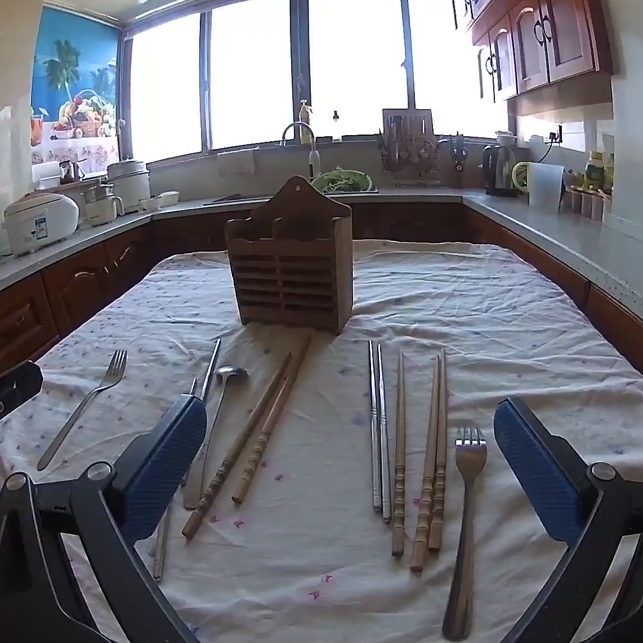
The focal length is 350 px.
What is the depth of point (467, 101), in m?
1.809
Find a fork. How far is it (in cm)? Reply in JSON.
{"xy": [470, 441], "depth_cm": 23.3}
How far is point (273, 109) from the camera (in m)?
1.932
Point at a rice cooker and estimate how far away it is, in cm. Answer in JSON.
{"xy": [129, 176], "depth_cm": 157.3}
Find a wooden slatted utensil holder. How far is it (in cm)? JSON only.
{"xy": [291, 253], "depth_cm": 39.9}
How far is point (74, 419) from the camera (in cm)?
25.4
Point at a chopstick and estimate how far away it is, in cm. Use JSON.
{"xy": [195, 519], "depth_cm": 17.8}
